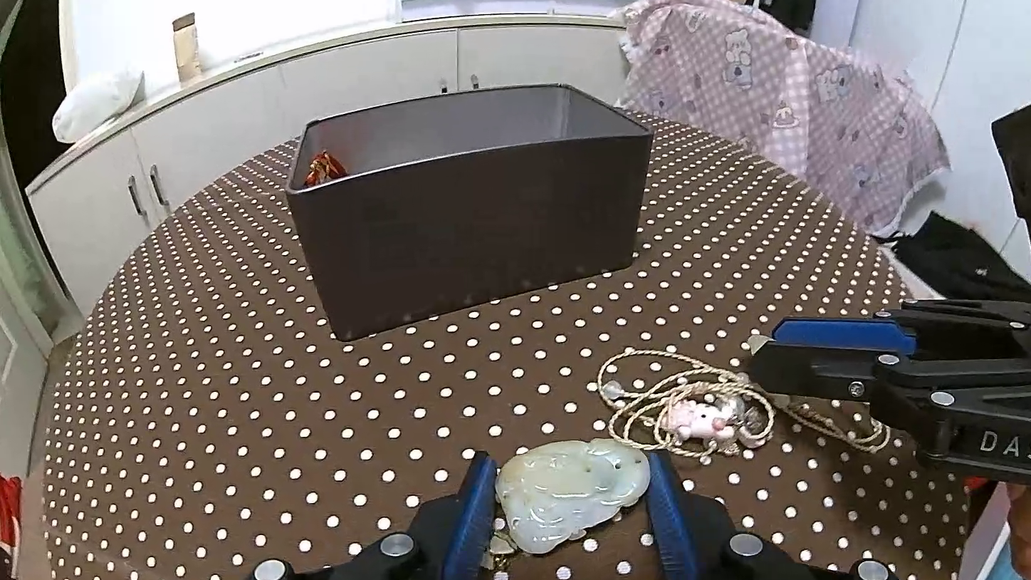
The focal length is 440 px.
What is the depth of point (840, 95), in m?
0.64
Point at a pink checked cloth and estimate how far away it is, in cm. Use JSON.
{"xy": [713, 65], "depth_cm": 74.4}
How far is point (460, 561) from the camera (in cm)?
7.6
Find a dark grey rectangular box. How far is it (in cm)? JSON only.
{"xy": [476, 197], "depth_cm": 14.5}
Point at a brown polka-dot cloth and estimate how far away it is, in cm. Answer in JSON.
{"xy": [219, 438], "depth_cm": 12.2}
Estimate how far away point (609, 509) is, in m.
0.11
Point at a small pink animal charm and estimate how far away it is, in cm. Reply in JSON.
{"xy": [690, 418], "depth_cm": 13.7}
